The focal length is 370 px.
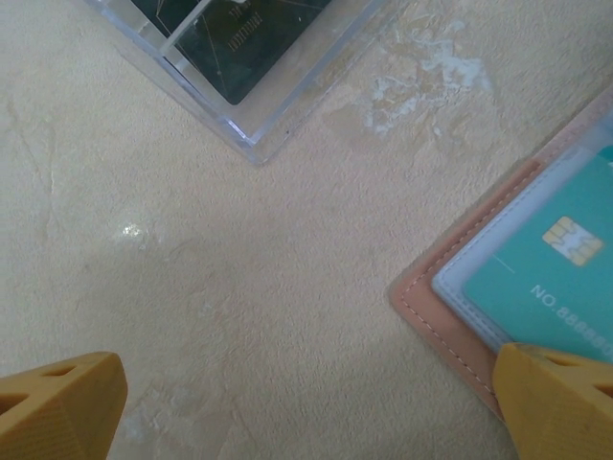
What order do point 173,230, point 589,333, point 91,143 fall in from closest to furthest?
point 589,333 → point 173,230 → point 91,143

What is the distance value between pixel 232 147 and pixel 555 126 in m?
0.105

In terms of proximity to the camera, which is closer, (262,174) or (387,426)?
(387,426)

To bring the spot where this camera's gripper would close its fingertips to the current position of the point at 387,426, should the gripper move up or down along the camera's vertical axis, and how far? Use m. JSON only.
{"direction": "down", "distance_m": 0.021}

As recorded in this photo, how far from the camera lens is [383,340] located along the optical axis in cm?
10.8

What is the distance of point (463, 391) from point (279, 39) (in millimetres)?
126

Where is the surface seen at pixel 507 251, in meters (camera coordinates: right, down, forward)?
(0.053, 0.006, 0.096)

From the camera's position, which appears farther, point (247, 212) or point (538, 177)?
point (247, 212)

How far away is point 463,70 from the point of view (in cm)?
12.2

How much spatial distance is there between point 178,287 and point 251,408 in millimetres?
47

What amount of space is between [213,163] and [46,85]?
0.107 meters

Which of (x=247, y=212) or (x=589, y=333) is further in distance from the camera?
(x=247, y=212)

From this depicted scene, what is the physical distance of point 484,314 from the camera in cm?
9.4

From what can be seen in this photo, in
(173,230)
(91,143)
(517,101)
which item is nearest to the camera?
(517,101)

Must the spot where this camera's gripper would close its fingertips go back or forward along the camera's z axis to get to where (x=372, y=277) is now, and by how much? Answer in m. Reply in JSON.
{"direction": "forward", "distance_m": 0.020}

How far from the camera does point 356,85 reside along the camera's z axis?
131 millimetres

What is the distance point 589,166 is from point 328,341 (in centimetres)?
8.6

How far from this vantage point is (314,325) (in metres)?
0.115

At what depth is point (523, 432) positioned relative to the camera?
0.274 ft

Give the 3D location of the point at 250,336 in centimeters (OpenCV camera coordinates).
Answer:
(-1.7, 3.5, 11.9)

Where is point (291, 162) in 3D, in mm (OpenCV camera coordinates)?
(-4, -23, 131)

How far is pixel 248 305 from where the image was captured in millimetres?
122

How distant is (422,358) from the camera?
10.4 cm

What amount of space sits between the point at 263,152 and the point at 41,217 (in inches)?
4.02

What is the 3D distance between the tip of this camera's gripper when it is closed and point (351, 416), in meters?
0.026

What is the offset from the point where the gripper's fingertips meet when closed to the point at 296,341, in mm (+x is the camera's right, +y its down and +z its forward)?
(-3, 1, 21)

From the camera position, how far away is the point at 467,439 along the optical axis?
0.097 metres
